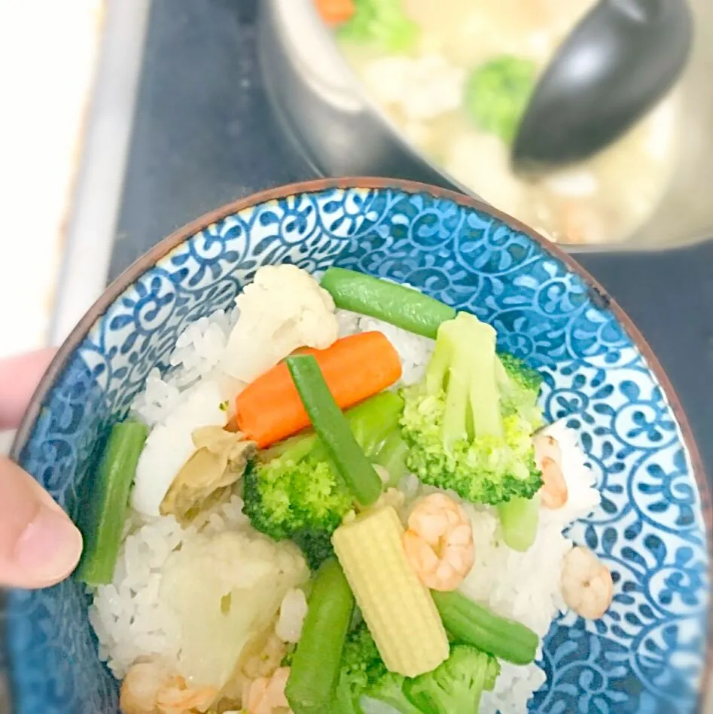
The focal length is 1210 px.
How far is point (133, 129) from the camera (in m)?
0.325
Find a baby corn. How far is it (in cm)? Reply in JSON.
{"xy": [391, 593], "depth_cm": 24.7}
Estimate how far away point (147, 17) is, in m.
0.339
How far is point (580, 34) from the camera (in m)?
0.327
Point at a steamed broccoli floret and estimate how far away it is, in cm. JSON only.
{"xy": [473, 418], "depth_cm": 26.2}
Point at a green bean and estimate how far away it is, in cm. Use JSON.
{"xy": [110, 503], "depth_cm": 24.8}
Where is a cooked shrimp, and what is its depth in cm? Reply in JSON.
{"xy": [440, 542], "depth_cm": 25.0}
